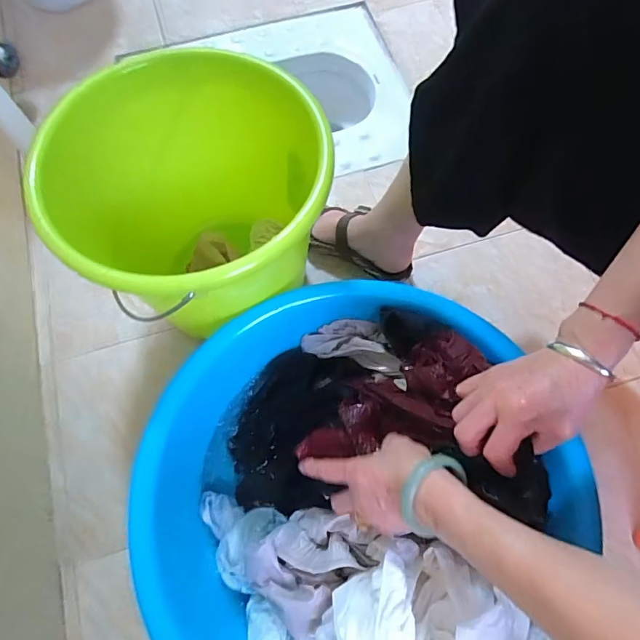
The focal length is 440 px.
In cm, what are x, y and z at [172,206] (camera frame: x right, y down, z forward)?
(-23.3, -17.8, 68.6)

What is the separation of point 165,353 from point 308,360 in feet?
0.777

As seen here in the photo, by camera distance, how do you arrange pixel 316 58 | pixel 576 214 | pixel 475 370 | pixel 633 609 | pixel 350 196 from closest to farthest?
1. pixel 633 609
2. pixel 475 370
3. pixel 576 214
4. pixel 350 196
5. pixel 316 58

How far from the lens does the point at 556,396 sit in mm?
352

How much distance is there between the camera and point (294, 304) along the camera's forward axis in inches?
21.62

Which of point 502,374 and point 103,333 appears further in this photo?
point 103,333

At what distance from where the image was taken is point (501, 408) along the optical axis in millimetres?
362

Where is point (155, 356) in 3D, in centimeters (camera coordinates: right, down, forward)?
(-25.5, 5.6, 67.3)

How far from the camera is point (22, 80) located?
868 mm

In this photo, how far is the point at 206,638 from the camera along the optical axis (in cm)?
47.5

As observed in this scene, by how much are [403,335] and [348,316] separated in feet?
0.268

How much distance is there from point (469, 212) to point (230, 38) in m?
0.715

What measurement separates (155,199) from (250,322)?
270mm

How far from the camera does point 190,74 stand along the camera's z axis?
0.502m

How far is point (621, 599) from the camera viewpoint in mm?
244

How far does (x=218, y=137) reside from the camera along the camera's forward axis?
60.6 centimetres

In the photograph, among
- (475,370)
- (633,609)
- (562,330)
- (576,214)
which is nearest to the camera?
(633,609)

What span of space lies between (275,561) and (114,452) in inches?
11.62

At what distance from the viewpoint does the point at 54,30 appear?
0.953 m

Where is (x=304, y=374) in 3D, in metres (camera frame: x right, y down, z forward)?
(-0.022, 0.076, 0.601)

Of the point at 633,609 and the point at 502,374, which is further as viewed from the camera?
the point at 502,374

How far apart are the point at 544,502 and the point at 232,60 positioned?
61.7cm

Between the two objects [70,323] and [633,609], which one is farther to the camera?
[70,323]
